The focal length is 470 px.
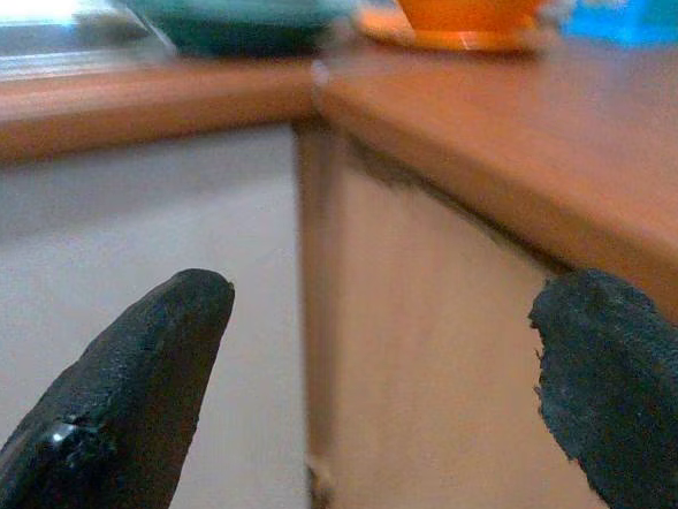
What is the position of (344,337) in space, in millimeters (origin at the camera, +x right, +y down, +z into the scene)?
(7, 95, 534)

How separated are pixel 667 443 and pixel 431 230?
0.886 ft

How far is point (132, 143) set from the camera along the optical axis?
0.33 m

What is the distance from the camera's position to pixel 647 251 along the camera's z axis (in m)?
0.17

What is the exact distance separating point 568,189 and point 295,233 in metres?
0.30

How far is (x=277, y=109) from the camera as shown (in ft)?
1.20

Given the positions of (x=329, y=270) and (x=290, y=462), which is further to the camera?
(x=290, y=462)

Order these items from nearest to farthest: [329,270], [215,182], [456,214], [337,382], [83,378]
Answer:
[83,378], [456,214], [215,182], [329,270], [337,382]

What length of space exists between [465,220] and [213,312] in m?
0.22

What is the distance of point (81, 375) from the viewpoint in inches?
2.48

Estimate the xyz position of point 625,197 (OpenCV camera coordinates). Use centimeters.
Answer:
(11.7, -2.3, 18.7)

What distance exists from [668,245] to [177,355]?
0.559 ft

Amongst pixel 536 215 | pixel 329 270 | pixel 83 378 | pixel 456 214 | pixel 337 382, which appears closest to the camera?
pixel 83 378

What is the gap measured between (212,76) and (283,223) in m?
0.15

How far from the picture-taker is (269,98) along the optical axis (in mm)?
359

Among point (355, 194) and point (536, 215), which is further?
point (355, 194)

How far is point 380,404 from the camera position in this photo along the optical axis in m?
0.50

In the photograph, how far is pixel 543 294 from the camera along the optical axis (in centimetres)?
9.6

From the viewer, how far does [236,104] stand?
348 millimetres

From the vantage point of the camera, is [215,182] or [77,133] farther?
[215,182]

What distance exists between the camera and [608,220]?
0.18 m

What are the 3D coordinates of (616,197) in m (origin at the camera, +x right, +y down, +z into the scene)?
(0.114, -0.023, 0.187)

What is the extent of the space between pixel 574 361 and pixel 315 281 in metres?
0.43
